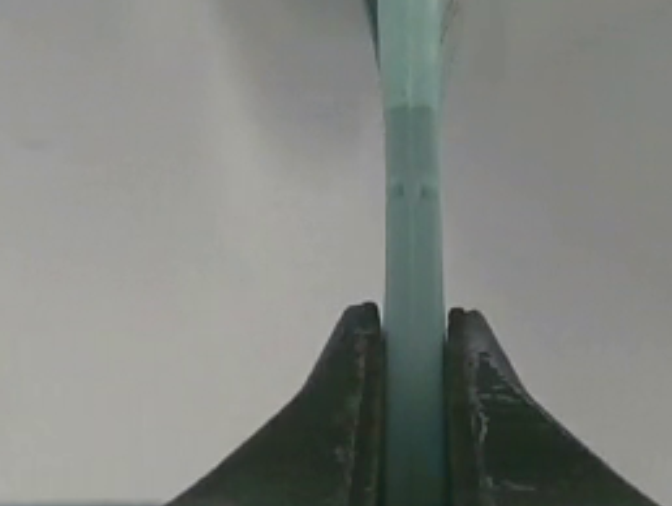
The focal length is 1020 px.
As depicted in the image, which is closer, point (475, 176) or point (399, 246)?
point (399, 246)

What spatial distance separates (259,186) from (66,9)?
70 millimetres

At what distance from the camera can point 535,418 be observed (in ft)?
0.349

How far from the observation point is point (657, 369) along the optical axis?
0.300 m

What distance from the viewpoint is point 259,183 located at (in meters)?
0.291

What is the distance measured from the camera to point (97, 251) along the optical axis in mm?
301

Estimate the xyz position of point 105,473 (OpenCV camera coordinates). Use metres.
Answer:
(-0.070, 0.067, 0.324)

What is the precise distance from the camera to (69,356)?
312 millimetres

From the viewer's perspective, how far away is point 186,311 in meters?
0.305

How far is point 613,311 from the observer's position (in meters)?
0.295

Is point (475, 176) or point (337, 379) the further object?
point (475, 176)

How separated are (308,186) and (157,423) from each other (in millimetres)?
88

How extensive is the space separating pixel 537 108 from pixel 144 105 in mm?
109

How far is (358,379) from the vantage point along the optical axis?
4.69 inches

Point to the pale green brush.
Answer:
(410, 24)

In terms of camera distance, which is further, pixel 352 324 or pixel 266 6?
pixel 266 6

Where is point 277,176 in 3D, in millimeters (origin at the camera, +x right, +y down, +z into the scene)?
(-16, -22, 290)

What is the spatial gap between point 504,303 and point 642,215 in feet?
0.156
